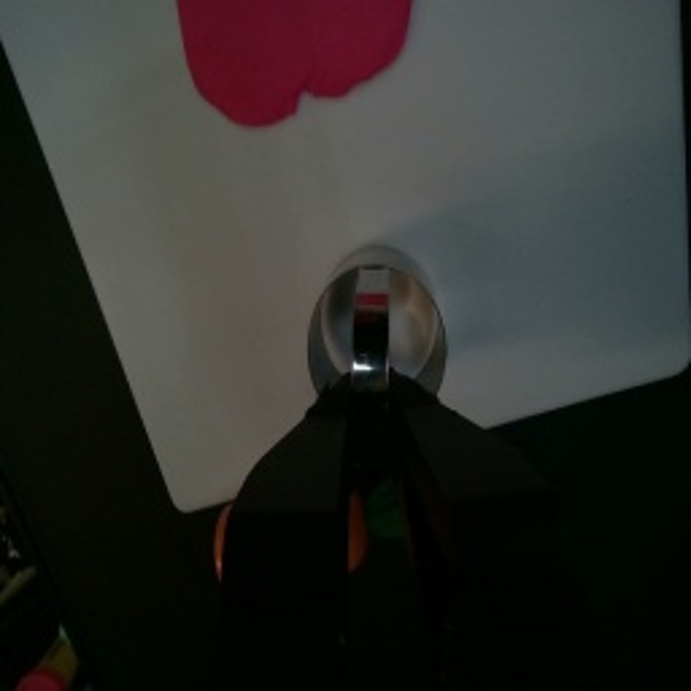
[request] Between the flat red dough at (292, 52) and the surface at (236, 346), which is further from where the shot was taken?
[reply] The surface at (236, 346).
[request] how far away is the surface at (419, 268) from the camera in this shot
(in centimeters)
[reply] 19.1 centimeters.
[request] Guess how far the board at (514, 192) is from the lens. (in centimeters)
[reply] 18.0 centimeters.
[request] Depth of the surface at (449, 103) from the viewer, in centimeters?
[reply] 17.4 centimeters.
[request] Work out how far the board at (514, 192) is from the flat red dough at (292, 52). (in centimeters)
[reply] 10.3 centimeters.
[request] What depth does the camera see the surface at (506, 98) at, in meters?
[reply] 0.172 meters.
